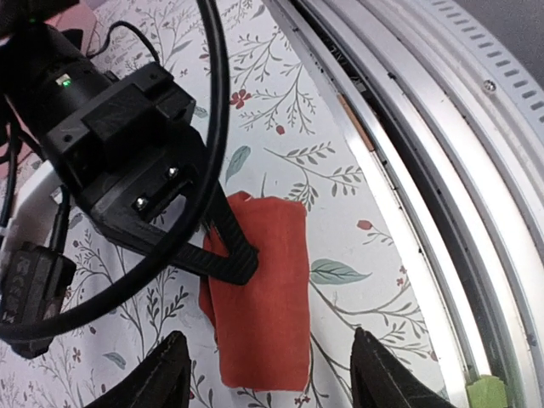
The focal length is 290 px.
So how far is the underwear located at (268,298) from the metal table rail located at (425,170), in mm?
About 133mm.

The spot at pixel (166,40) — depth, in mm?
About 289mm.

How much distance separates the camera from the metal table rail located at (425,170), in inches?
About 6.9in.

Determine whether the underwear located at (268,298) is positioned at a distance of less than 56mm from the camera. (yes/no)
No.

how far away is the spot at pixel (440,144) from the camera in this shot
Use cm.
About 16.1cm.

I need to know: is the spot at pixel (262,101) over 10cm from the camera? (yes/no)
Yes.

